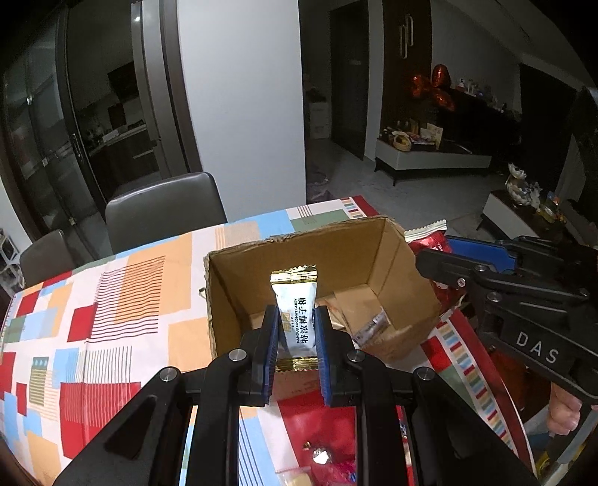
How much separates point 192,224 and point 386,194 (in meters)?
1.891

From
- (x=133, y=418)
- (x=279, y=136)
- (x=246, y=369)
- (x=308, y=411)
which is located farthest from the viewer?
(x=279, y=136)

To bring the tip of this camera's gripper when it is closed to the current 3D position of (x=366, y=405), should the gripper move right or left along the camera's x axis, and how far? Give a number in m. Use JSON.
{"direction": "right", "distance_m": 0.021}

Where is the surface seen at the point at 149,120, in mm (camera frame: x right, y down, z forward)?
(-898, -820, 1018)

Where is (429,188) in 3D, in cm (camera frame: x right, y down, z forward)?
(145.3, -71.6, 212.4)

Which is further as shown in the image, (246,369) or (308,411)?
(308,411)

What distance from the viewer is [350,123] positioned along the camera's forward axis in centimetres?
260.5

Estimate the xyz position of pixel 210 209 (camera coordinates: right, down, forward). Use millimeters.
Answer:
(-224, -117, 568)

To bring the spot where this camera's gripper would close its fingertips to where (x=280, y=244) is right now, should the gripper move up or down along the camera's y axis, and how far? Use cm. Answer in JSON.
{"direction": "up", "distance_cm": 4.6}

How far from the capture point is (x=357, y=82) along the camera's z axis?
210.0 centimetres

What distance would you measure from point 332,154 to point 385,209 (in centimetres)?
134.6

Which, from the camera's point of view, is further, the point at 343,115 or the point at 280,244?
the point at 343,115

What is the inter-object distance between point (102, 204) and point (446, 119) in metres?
3.349

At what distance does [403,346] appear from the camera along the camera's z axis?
8.75 inches

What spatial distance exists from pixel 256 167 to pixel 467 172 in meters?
2.998

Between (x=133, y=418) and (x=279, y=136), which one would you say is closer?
(x=133, y=418)

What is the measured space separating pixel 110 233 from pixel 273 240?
1.900ft

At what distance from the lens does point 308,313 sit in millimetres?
117

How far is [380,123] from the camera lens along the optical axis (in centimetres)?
202.0

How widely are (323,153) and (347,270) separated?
282.8 centimetres

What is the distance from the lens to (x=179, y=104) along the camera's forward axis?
0.853 m

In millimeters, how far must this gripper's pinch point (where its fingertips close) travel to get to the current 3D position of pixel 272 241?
138

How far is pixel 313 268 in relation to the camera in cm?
13.1

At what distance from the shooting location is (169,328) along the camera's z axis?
1.121ft

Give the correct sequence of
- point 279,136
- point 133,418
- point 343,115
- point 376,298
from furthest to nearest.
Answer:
point 343,115 → point 279,136 → point 376,298 → point 133,418

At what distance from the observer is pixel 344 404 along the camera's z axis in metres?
0.066

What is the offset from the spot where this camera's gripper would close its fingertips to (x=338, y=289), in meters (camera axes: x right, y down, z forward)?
(0.068, 0.022, 0.235)
